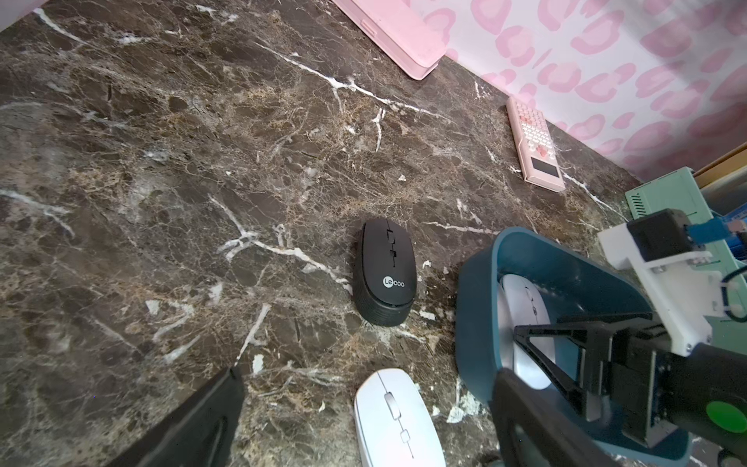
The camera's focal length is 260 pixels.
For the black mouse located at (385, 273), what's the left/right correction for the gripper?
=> 18 millimetres right.
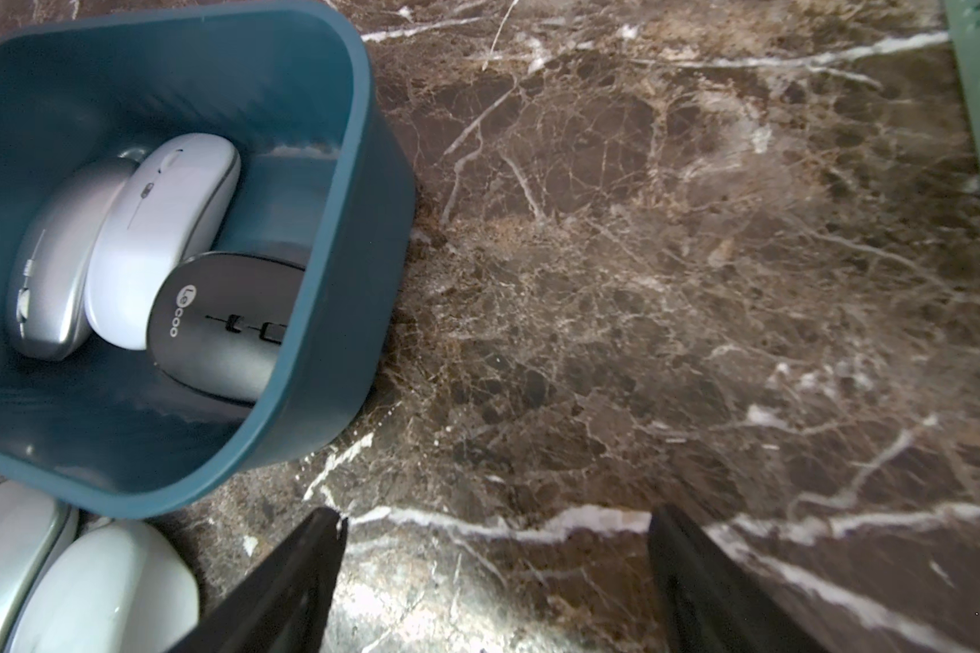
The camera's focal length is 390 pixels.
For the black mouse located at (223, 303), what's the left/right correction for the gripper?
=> 106 millimetres left.
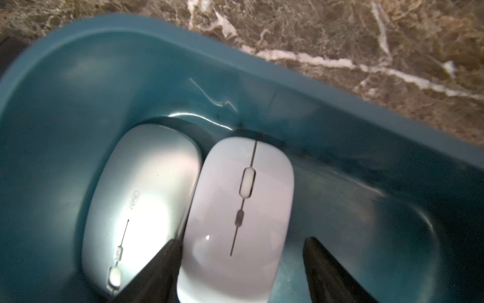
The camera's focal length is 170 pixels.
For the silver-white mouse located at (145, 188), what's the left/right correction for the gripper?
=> 56 millimetres left.
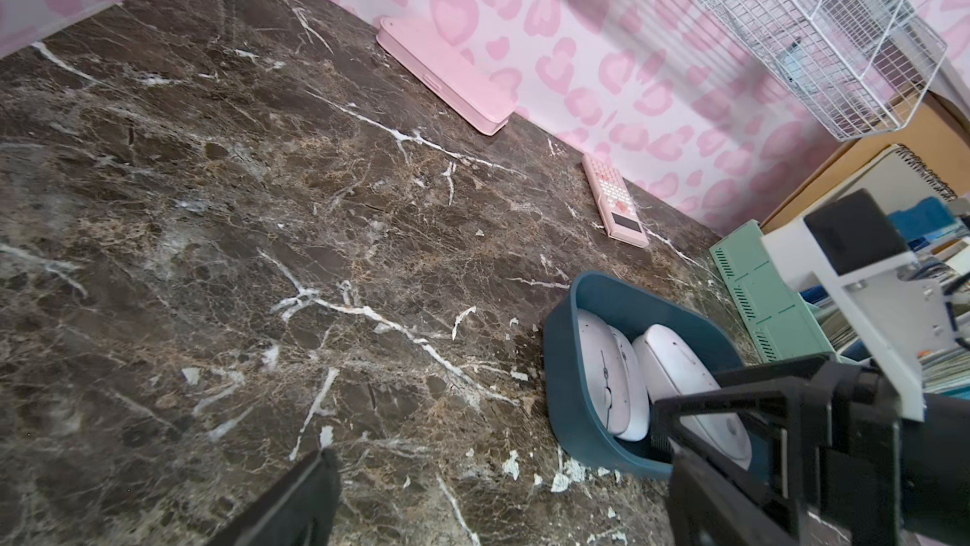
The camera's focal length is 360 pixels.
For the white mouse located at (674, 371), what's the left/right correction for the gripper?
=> 107 millimetres right.
